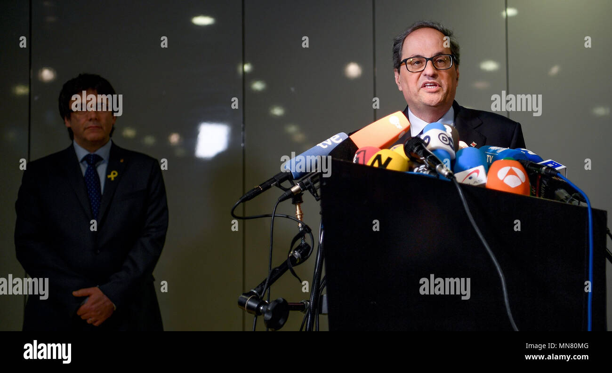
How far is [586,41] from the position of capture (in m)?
3.54

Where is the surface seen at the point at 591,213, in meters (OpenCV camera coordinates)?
(0.56, 0.05, 0.99)

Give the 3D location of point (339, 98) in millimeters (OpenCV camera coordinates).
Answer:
(240, -627, 3582)

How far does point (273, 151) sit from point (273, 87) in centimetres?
46

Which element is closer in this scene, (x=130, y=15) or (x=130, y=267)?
(x=130, y=267)

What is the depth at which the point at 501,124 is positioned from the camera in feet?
6.29

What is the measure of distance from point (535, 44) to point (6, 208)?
388 cm

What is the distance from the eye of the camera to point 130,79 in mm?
3570

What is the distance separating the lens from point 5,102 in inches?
140

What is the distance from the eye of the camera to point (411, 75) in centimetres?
185

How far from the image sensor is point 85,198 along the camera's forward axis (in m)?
2.41

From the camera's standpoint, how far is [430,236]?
0.92 m

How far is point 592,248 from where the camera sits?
100 cm

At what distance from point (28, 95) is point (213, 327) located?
6.85 ft

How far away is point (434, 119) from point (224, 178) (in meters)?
1.95

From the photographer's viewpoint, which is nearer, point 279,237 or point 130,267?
point 130,267

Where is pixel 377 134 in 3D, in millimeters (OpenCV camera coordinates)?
(191, -138, 1337)

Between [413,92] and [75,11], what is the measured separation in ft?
9.27

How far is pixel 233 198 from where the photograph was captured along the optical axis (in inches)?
139

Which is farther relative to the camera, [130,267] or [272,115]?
[272,115]

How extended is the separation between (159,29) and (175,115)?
632 mm
